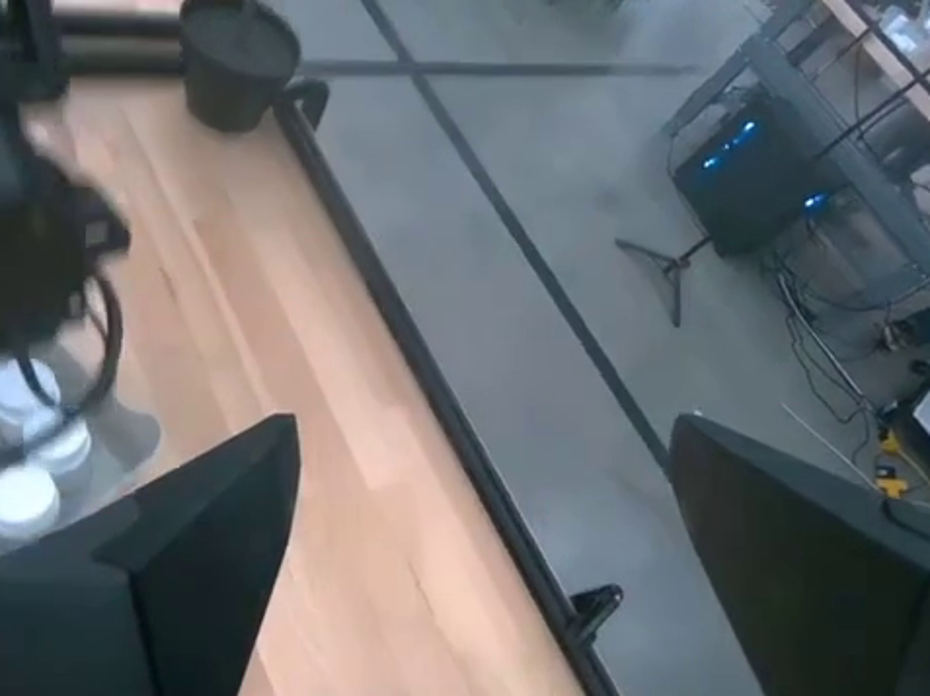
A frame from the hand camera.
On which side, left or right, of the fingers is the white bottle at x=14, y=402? Left.
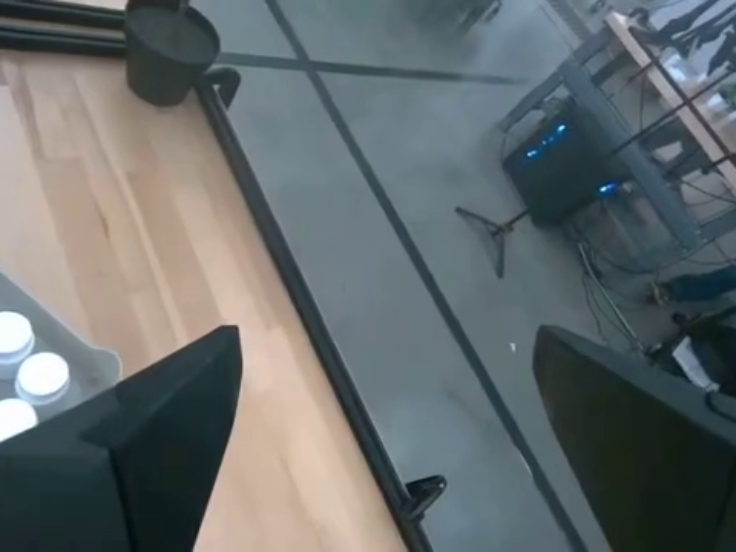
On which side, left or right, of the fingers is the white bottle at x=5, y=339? Left.
